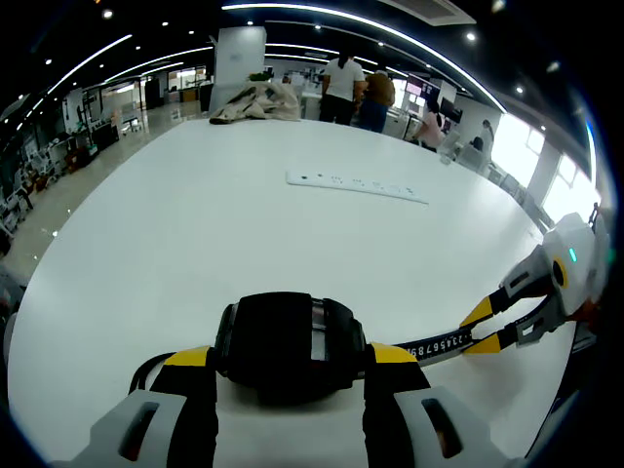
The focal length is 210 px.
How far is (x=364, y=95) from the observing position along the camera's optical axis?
82.65 inches

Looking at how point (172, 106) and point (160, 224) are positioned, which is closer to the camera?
point (160, 224)

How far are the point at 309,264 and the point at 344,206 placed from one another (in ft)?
0.439

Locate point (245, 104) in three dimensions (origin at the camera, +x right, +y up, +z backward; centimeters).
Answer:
(-23.7, 63.1, -73.2)

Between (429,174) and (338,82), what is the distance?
2255 millimetres

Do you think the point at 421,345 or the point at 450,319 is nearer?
the point at 421,345

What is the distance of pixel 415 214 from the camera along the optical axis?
0.328m

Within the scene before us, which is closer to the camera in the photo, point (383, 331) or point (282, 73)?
point (383, 331)

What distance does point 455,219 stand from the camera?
13.89 inches

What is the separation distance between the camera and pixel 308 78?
3999 millimetres

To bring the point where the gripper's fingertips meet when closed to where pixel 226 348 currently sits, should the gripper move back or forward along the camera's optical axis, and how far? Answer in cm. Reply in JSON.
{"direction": "back", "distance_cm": 3.5}

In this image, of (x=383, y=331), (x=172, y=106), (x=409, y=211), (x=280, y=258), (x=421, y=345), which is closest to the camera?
(x=421, y=345)

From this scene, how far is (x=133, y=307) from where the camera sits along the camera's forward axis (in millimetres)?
149

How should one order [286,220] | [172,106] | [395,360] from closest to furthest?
[395,360]
[286,220]
[172,106]

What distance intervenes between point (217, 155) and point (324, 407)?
1.527ft

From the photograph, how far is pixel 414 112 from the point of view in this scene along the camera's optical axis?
257.9cm

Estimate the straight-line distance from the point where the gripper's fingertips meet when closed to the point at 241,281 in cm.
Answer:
10.1

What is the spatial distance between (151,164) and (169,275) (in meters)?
0.347

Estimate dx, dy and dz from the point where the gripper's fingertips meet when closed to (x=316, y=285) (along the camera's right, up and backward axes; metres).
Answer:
(0.014, 0.021, -0.085)

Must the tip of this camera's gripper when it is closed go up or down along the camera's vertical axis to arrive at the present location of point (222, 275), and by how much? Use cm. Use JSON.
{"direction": "up", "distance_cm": 3.1}

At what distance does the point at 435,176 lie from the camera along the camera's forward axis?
527 mm

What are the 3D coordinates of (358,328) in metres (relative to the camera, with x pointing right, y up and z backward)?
(0.032, -0.043, -0.101)

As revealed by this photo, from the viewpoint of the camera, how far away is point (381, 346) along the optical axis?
0.298 ft

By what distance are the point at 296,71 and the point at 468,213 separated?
5.751 metres

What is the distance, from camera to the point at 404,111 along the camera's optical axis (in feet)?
8.723

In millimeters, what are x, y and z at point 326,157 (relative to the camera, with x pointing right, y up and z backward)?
(63, 209, -445)

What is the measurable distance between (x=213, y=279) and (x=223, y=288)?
0.016 metres
